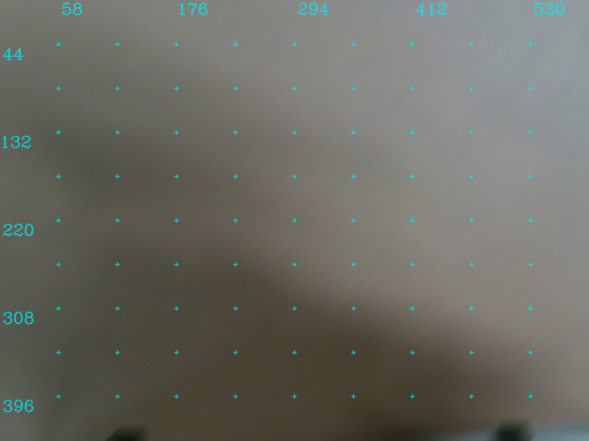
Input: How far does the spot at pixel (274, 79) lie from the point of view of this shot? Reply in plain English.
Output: The depth is 23.3 cm.
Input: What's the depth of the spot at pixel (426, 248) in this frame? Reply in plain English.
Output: 24.6 cm from the camera.
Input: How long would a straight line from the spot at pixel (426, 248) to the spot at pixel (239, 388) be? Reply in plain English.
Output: That's roughly 10.6 cm.
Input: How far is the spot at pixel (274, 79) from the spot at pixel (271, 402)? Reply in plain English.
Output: About 14.3 cm.
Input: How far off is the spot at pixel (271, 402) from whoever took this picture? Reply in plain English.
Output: The camera is 27.1 cm from the spot at pixel (271, 402).
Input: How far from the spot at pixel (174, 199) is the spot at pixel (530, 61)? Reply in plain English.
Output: I get 15.4 cm.
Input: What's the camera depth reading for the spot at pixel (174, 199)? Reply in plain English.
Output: 24.9 cm, roughly.
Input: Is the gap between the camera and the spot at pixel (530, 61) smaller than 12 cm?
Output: No
